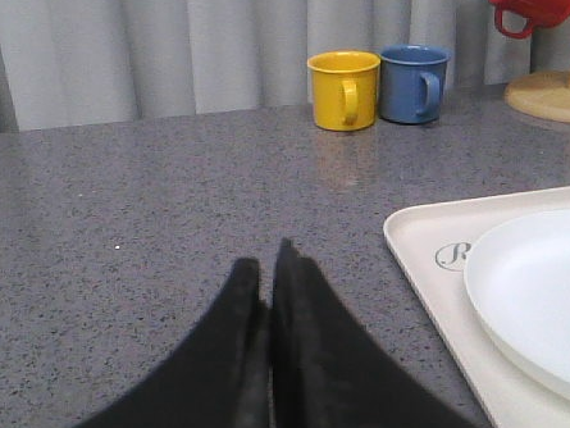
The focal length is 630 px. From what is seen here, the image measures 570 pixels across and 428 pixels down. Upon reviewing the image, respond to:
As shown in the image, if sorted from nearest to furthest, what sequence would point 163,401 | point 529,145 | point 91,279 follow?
point 163,401
point 91,279
point 529,145

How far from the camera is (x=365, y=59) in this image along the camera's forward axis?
26.17 inches

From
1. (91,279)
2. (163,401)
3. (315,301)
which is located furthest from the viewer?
(91,279)

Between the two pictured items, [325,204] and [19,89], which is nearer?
[325,204]

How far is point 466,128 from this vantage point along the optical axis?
0.648 metres

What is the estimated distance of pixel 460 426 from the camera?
69mm

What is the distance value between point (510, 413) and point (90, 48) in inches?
21.55

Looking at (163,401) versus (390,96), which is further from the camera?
(390,96)

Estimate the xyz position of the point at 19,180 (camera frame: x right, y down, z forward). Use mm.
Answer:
(-249, -32, 589)

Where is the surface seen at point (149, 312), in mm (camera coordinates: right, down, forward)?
(-86, 61, 402)

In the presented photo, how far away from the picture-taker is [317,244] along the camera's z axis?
0.465 m

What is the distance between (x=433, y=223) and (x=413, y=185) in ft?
0.235

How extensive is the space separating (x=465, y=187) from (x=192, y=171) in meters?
0.246

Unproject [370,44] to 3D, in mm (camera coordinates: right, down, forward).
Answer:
(101, -199, 724)

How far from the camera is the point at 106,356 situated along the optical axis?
1.210 feet

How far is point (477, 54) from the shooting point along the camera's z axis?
765mm

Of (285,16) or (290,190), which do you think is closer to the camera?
(290,190)

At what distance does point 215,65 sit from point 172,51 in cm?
5.2

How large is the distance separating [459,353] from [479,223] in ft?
0.504

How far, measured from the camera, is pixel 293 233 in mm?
480

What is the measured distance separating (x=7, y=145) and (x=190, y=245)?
31.7 centimetres

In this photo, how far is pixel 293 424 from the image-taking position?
8.5cm

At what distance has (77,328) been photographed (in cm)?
39.2
